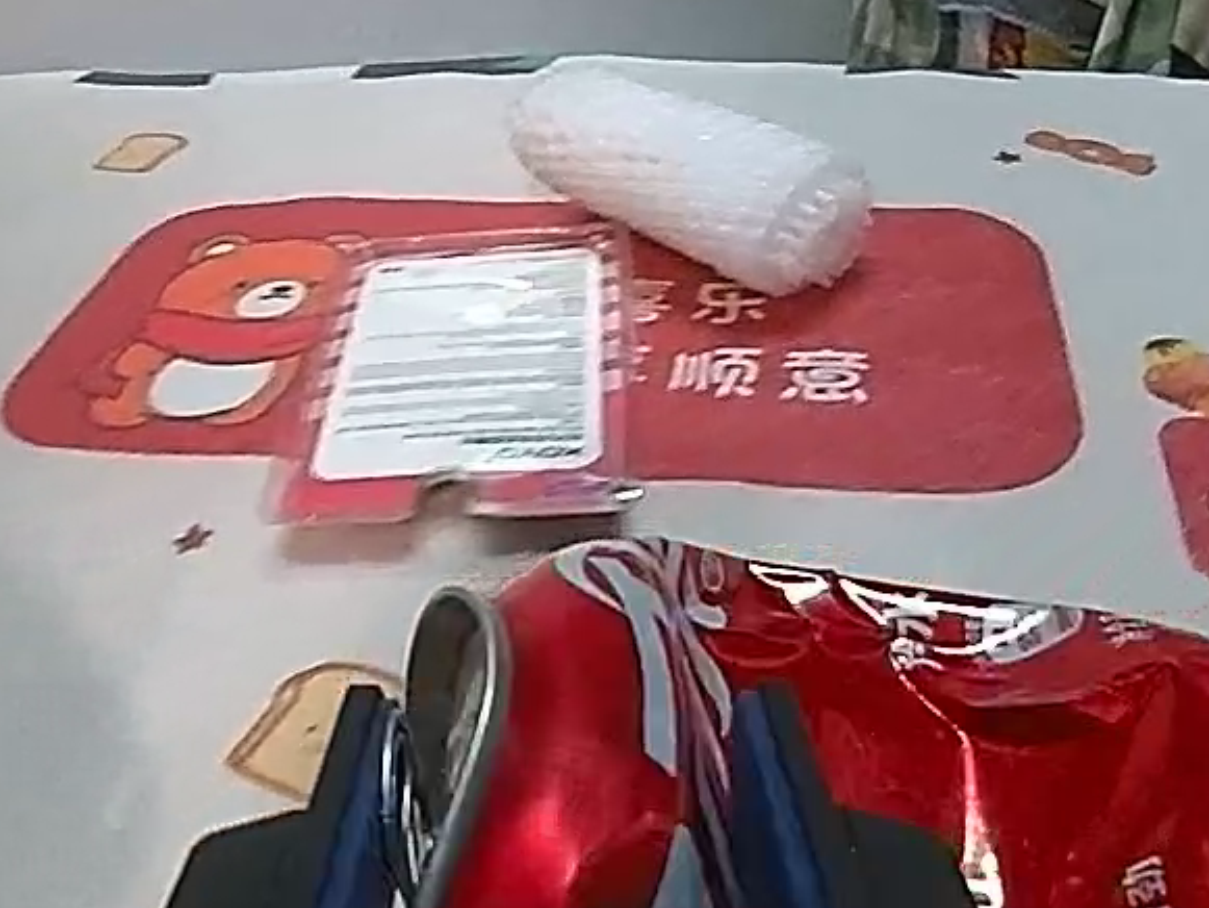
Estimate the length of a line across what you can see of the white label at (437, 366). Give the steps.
Physical size ≈ 9.1 cm
Endpoints: (334, 364), (606, 370)
Size in the image = √((606 - 334)² + (370 - 364)²) = 272 px
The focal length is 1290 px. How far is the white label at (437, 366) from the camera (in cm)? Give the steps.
Depth = focal length · physical size / size in the image = 1290 · 9.1 / 272 = 43.2 cm
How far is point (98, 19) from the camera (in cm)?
126.2
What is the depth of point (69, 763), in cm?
30.6
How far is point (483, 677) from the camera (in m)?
0.107
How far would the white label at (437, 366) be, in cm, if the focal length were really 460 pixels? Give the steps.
Depth = focal length · physical size / size in the image = 460 · 9.1 / 272 = 15.4 cm
